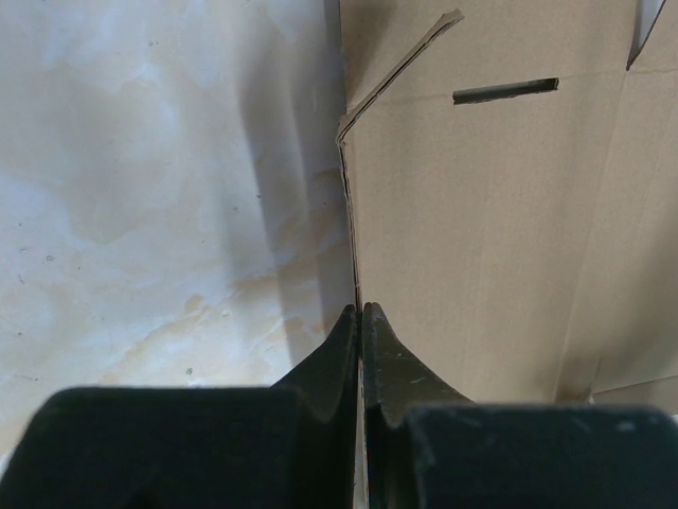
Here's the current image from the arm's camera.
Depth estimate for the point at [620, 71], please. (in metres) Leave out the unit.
0.178

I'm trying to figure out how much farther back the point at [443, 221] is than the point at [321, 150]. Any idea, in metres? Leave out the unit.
0.029

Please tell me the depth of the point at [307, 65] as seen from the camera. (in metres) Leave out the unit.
0.138

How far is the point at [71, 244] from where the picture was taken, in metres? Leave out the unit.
0.129

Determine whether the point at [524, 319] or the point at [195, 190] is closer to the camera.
point at [195, 190]

